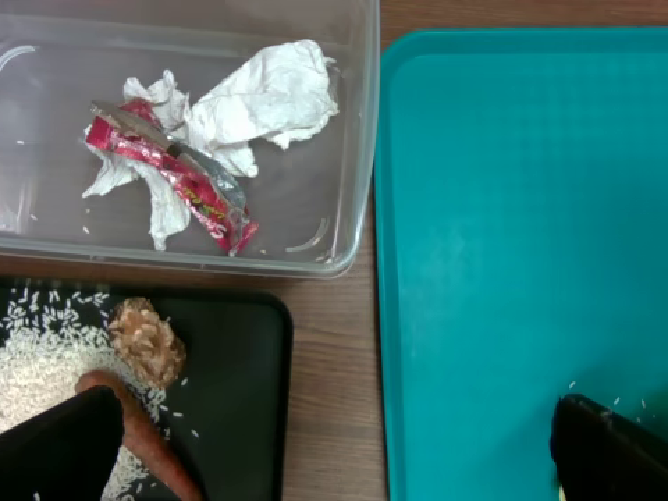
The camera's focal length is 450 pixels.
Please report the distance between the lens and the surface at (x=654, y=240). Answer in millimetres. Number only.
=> 361
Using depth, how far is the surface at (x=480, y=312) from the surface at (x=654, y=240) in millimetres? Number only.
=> 157
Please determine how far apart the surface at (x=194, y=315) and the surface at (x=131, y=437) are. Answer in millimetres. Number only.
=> 93
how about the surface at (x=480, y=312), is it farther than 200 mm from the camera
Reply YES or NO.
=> YES
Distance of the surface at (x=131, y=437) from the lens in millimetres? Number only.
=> 313
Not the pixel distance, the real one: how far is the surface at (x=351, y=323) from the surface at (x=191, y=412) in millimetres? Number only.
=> 137
